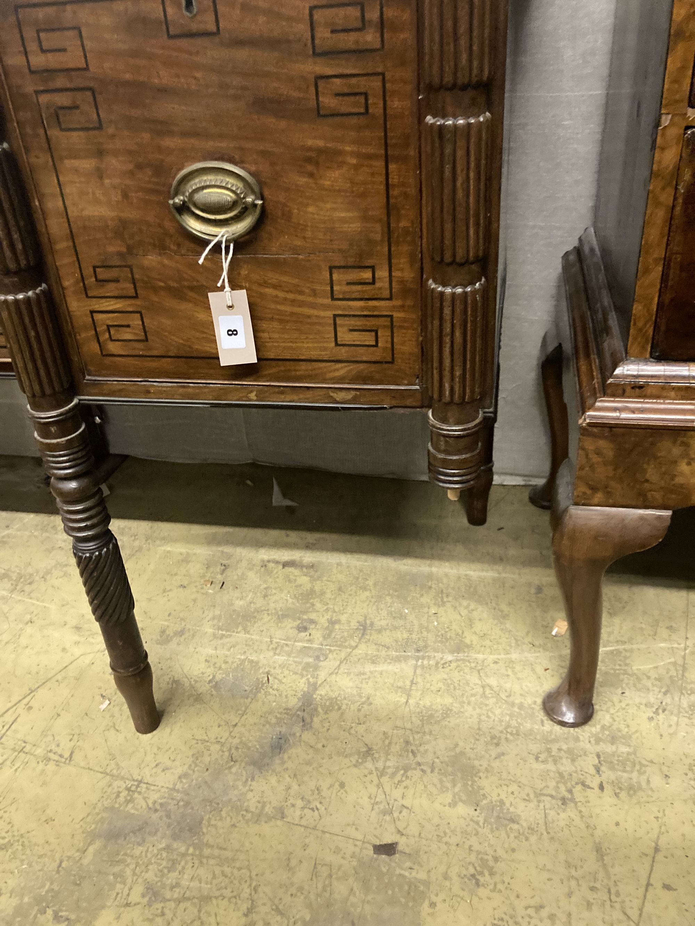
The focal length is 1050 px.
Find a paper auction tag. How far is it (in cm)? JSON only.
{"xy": [232, 328], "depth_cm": 96.0}
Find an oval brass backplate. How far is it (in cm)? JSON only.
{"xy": [216, 200], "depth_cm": 89.6}
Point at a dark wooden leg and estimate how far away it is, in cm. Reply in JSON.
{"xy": [584, 592], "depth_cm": 104.0}
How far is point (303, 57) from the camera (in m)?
0.841
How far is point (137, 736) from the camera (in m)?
1.200
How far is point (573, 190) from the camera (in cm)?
134.1
